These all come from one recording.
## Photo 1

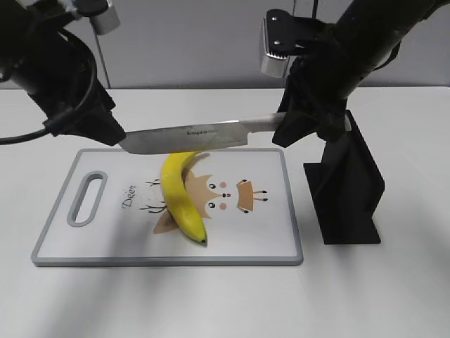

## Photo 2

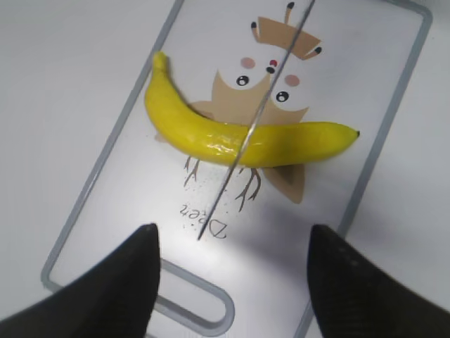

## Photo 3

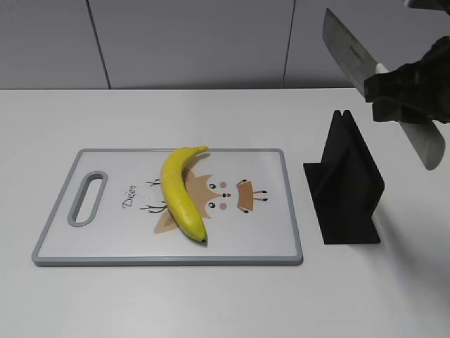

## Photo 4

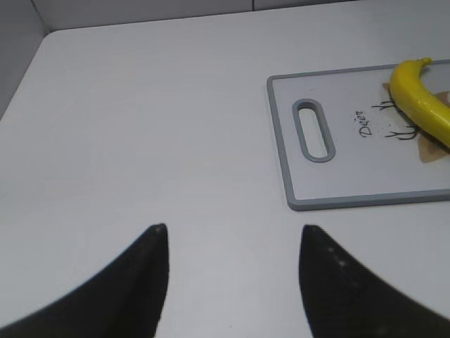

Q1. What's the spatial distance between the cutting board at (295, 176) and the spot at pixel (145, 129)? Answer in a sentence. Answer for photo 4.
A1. My estimate is 21.4 cm.

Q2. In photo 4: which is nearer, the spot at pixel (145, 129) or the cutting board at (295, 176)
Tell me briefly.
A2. Should be the cutting board at (295, 176).

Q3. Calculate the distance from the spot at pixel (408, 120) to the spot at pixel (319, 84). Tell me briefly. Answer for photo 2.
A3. Just about 8.2 cm.

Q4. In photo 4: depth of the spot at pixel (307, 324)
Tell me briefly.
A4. Somewhere near 30.4 cm.

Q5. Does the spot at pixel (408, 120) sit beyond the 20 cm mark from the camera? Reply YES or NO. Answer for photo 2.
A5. YES.

